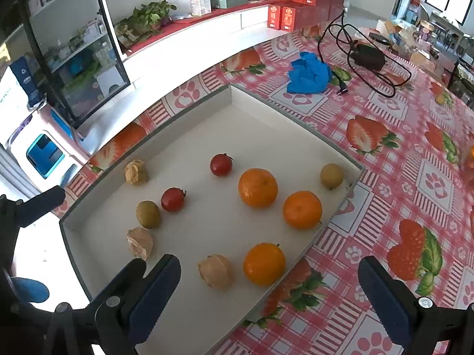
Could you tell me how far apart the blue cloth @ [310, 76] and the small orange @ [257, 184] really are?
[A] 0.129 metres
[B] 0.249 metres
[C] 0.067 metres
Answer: B
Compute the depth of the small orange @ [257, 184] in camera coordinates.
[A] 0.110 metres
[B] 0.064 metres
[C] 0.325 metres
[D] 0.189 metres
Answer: D
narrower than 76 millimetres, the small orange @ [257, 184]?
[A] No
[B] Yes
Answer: B
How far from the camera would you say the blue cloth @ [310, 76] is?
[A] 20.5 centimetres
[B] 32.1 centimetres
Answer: B
